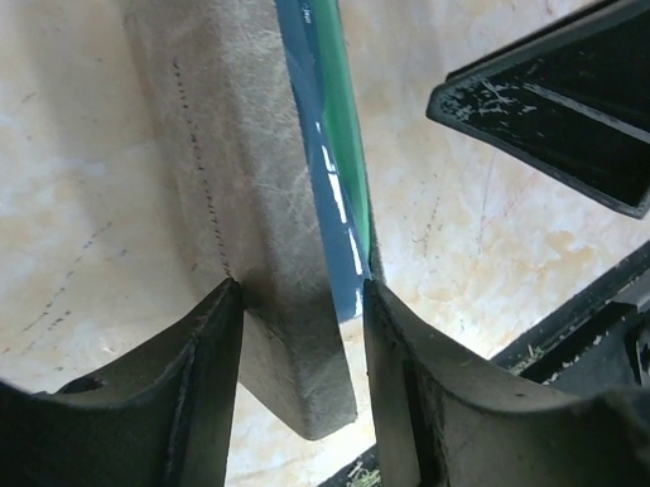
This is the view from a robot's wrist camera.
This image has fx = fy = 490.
the spot at [461, 167] range from camera: 27cm
distance from the spot at [379, 24] to the spot at [461, 167]: 9cm
sensor-to-spot at [94, 367] distance: 19cm
closer to camera (the spot at [634, 47] vs the spot at [505, 181]): the spot at [634, 47]
